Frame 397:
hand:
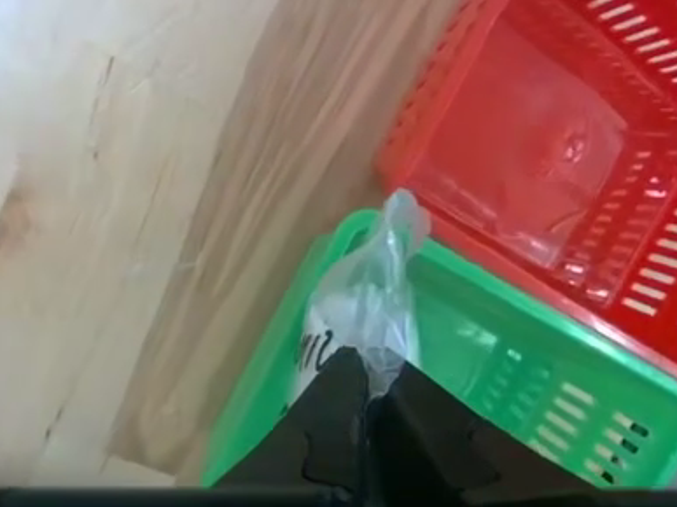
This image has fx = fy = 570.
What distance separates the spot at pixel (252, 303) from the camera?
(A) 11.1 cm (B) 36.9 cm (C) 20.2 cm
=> C
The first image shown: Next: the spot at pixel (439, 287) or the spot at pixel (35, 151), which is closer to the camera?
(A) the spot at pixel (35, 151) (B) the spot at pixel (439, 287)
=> A
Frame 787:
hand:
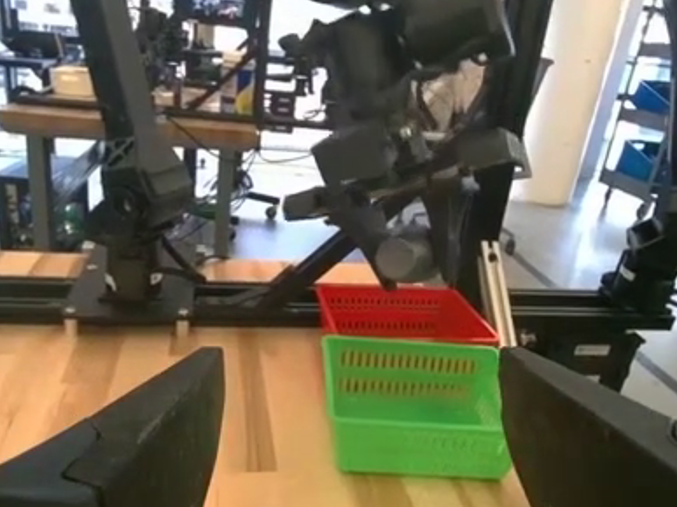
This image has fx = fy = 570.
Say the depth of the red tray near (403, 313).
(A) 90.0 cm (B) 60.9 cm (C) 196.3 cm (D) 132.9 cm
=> B
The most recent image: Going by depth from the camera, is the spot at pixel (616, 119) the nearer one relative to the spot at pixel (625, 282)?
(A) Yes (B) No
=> B
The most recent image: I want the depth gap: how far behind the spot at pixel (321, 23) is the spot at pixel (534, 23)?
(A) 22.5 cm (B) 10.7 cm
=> B
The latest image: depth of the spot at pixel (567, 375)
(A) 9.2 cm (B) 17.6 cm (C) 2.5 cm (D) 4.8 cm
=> A
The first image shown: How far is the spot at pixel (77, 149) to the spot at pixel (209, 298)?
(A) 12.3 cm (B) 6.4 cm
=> B
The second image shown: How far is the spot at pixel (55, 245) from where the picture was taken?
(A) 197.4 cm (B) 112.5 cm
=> A
